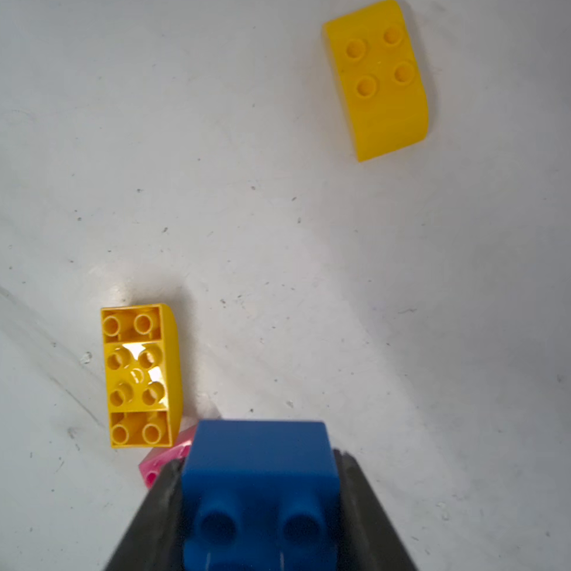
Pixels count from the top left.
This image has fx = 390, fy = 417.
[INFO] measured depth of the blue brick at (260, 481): 7.6 cm
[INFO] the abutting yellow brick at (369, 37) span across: 3.3 cm
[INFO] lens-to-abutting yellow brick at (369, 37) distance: 17.2 cm
